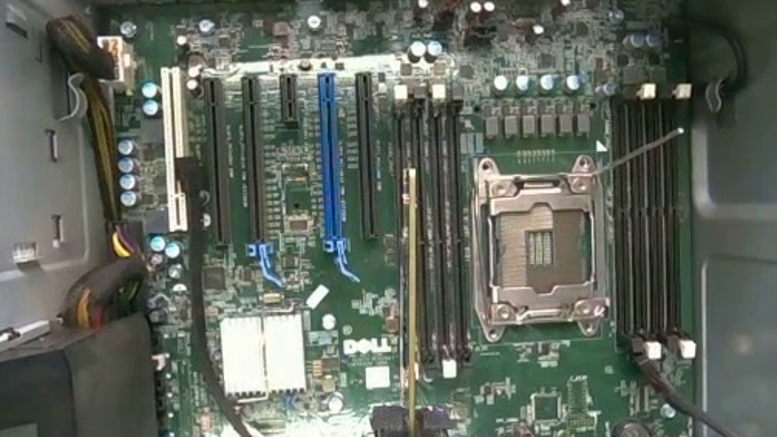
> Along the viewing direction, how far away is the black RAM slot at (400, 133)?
Estimated at 335 millimeters.
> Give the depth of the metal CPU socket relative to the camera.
Depth: 342 millimeters.
